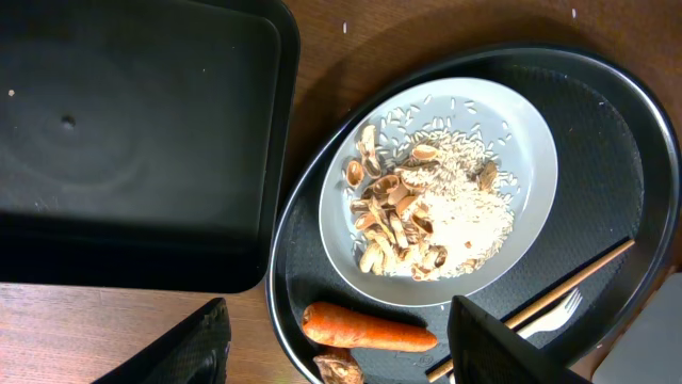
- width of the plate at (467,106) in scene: 18.7 centimetres
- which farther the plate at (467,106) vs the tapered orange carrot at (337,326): the tapered orange carrot
